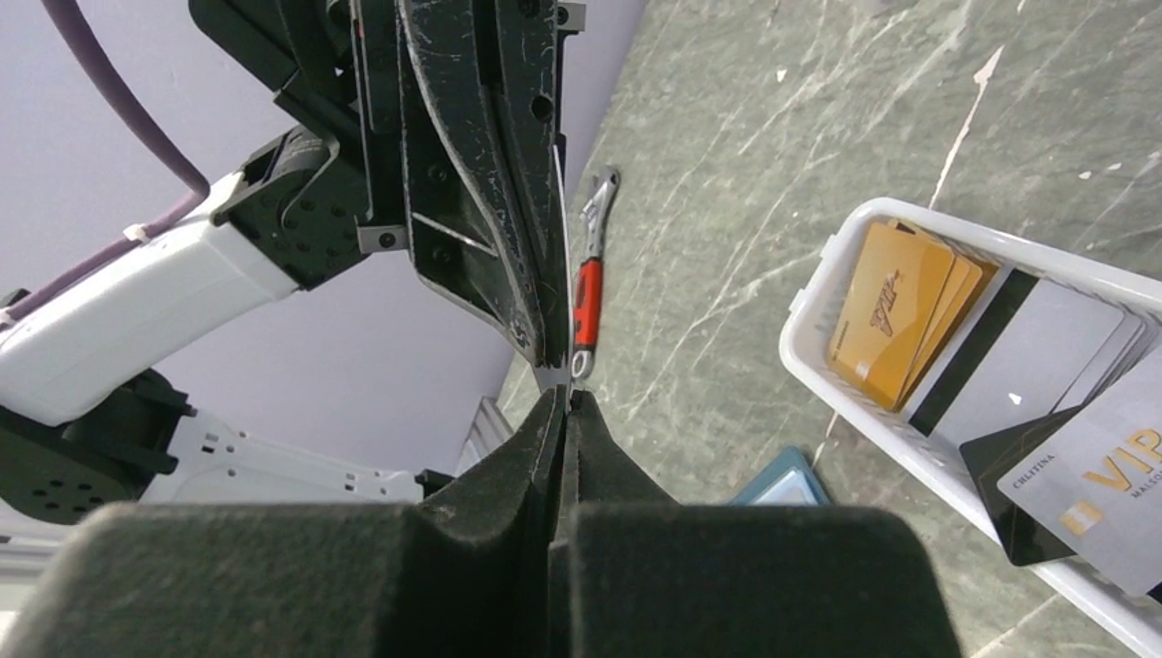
Input: How much length does the gold card at pixel 906,261 have? Round it.
Output: 3 in
